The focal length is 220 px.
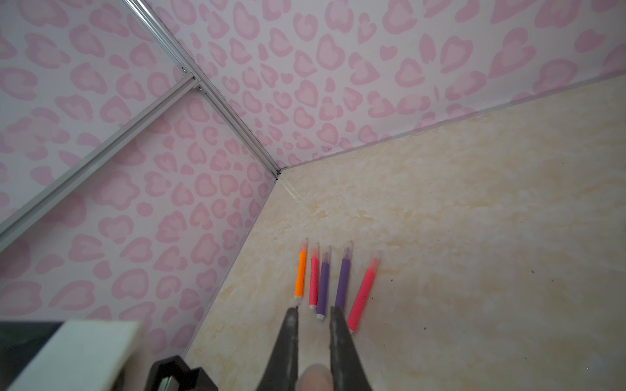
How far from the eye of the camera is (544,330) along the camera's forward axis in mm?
238

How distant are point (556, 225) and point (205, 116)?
33.04 inches

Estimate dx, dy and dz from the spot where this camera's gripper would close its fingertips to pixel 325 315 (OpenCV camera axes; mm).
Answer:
(27, 144, 288)

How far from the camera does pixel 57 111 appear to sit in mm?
463

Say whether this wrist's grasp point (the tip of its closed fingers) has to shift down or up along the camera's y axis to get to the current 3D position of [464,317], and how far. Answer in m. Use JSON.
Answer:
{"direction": "down", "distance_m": 0.095}

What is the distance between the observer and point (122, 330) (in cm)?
6.6

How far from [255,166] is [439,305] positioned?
2.357 feet

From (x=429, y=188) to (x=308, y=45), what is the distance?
0.417 m

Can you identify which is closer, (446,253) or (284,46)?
(446,253)

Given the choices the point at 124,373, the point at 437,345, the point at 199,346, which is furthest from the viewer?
the point at 199,346

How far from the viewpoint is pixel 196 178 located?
674 mm

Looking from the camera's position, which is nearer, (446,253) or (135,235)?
(446,253)

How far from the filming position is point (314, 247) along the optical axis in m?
0.500

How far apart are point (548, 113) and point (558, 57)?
0.104 meters

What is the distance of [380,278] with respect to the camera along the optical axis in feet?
1.226

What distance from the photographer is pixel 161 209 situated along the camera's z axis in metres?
0.594

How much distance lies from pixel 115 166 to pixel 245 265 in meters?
0.388

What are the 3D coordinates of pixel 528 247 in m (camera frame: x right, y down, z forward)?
(0.288, 0.063, 0.290)

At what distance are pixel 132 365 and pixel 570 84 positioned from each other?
699 millimetres

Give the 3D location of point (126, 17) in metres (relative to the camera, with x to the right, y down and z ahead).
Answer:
(-0.481, -0.439, 0.570)

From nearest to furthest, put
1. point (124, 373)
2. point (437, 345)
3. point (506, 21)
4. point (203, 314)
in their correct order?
point (124, 373) → point (437, 345) → point (506, 21) → point (203, 314)

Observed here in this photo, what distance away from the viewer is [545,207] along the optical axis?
306 mm

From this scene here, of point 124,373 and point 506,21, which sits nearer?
point 124,373

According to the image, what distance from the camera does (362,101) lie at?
58.2cm

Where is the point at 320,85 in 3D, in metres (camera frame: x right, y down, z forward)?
(0.026, -0.280, 0.590)

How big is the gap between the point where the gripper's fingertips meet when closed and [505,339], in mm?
291

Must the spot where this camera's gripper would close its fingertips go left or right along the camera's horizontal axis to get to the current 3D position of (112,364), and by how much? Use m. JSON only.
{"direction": "left", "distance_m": 0.052}
